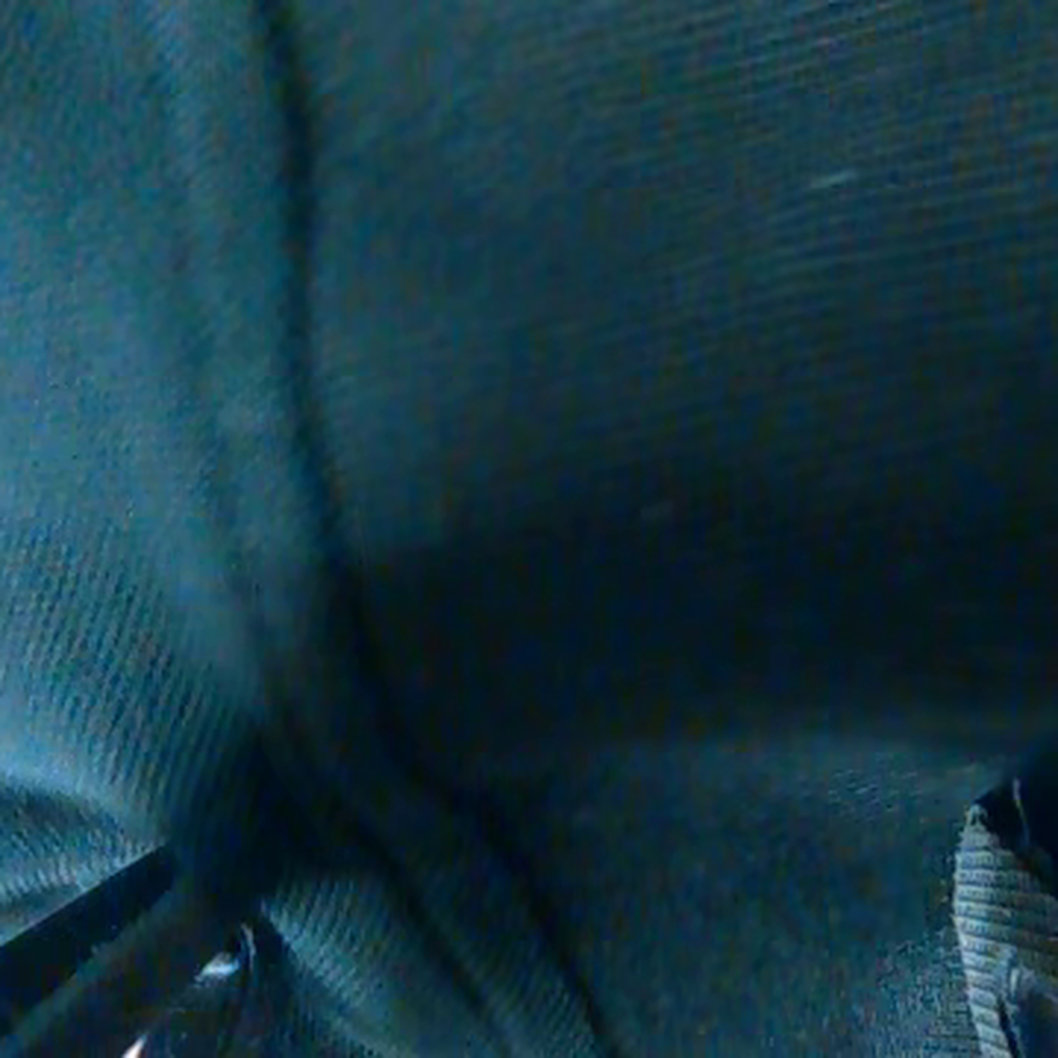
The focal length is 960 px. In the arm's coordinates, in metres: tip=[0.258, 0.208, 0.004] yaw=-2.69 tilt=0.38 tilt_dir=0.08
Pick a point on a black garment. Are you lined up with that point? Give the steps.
Black garment: pixel (565, 430)
Going straight down, the gripper lands at: (659, 826)
Offset right in the picture ≈ -0.009 m
Offset up in the picture ≈ 0.042 m
Picture right, in the arm's axes = (cos(yaw), sin(yaw)) = (cos(-2.69), sin(-2.69)) = (-0.900, -0.436)
Picture up, in the arm's axes = (-sin(yaw), cos(yaw)) = (0.436, -0.900)
Move = offset right · picture right + offset up · picture up = -0.009 · (-0.900, -0.436) + 0.042 · (0.436, -0.900) = (0.026, -0.034) m
Target = tip + move = (0.258, 0.208) + (0.026, -0.034) = (0.284, 0.174) m
Length of the move = √(0.026² + (-0.034)²) = 0.043 m
Lined up (within 0.02 m)? 0.043 ≥ 0.02, so no
